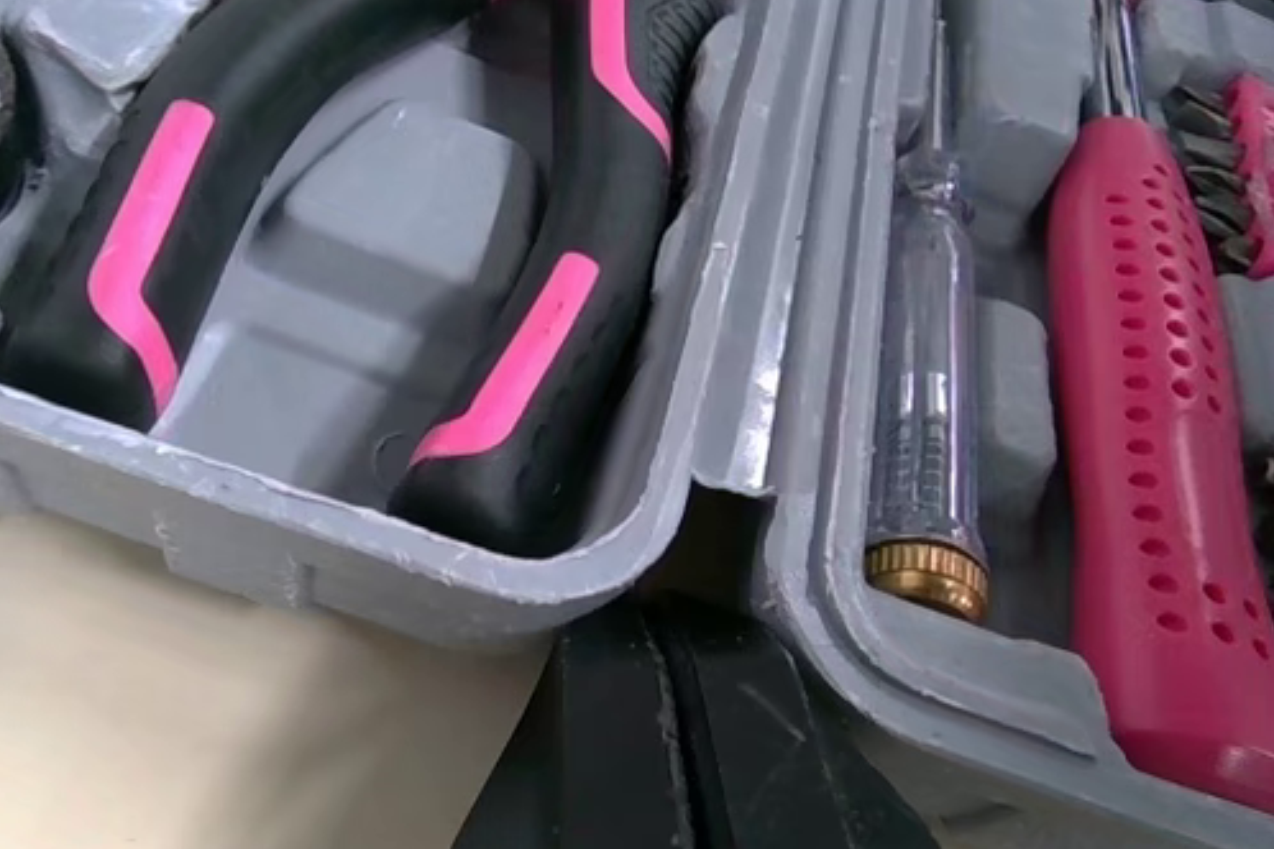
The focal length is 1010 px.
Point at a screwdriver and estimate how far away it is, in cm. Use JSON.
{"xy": [1170, 617], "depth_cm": 9.3}
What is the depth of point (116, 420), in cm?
8.1
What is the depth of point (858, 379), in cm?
9.7
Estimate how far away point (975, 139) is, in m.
0.134
